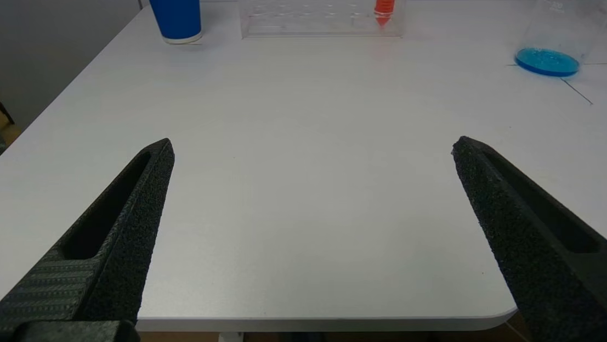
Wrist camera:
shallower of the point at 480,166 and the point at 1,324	The point at 1,324.
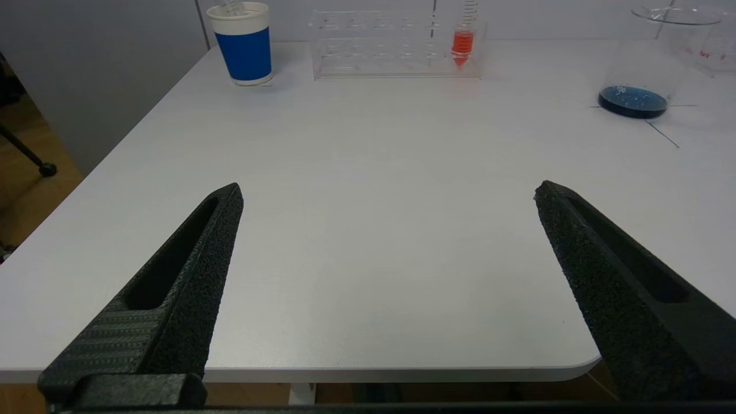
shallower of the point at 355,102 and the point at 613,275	The point at 613,275.
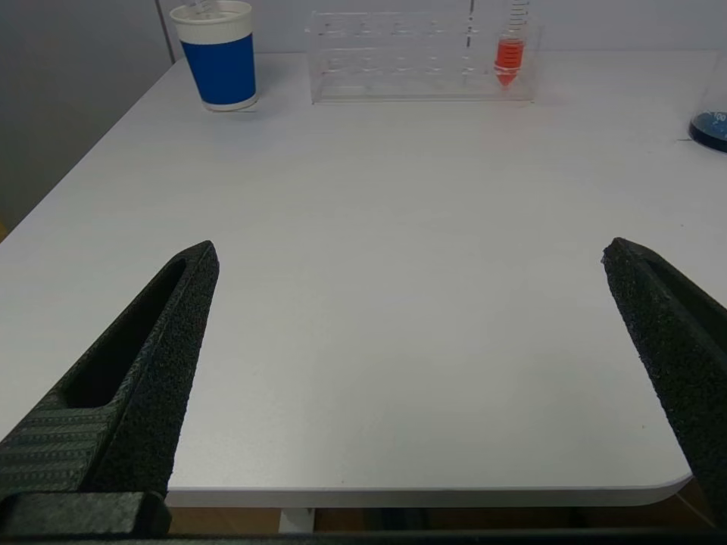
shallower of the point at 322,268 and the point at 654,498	The point at 654,498.
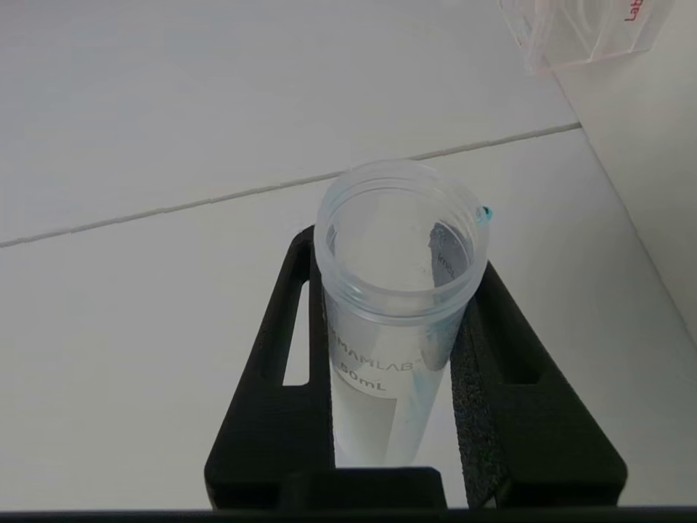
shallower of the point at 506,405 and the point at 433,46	The point at 506,405.
